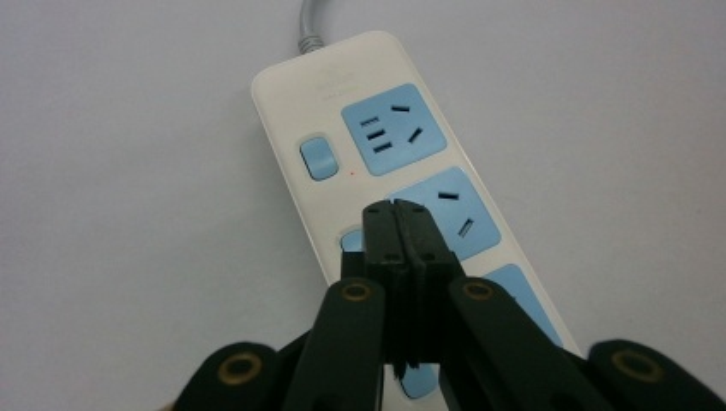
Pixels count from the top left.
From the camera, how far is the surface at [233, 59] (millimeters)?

200mm

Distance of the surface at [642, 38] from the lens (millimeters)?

206mm

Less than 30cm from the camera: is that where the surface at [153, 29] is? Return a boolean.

true

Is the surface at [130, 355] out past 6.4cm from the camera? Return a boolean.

true

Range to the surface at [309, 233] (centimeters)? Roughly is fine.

14cm

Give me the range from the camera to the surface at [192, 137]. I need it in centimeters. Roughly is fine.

18cm

